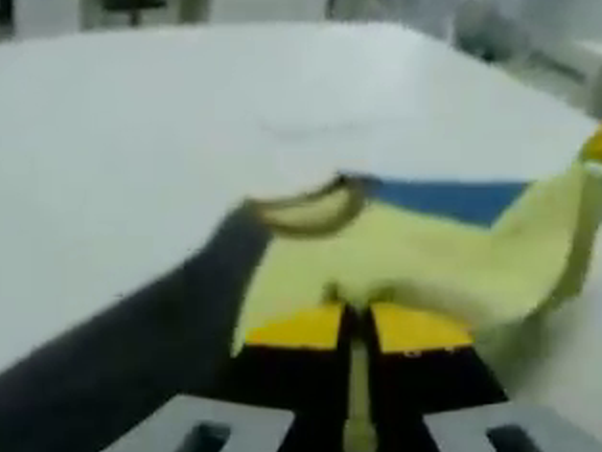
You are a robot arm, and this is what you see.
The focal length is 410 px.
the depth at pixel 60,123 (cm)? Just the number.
49.1
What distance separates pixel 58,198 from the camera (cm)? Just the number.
38.3
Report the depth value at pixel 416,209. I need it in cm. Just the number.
44.0
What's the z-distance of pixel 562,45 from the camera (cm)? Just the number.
371.7
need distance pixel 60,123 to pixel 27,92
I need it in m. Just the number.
0.152
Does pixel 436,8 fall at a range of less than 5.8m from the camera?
Yes
